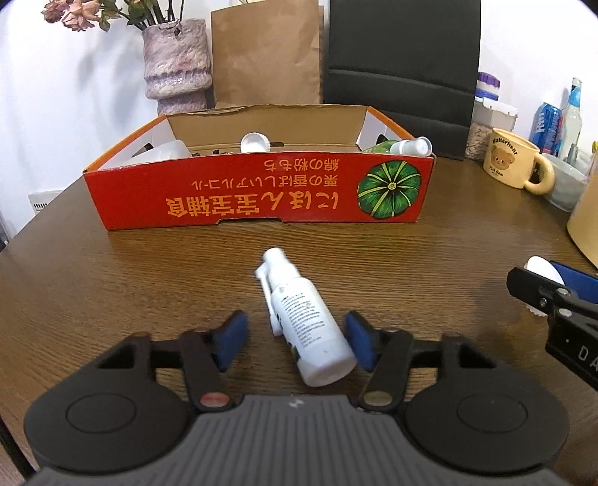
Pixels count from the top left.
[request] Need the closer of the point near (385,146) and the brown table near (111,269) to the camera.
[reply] the brown table
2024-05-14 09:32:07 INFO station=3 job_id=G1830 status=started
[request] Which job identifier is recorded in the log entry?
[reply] G1830
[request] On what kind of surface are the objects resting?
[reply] The objects are resting on a brown wooden tabletop.
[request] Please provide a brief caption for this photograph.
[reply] Gripper approaching a white bottle
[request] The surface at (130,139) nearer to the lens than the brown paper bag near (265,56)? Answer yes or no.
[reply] yes
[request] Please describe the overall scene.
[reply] A black gripper with blue pads reaches over a table towards a white bottle lying on its side. Behind it stands an open red cardboard box with upside-down printed text and several items inside. A vase of flowers, a paper bag, a dark chair back and a mug with a bear design are visible in the background.
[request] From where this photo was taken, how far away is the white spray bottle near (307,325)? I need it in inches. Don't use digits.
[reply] five inches
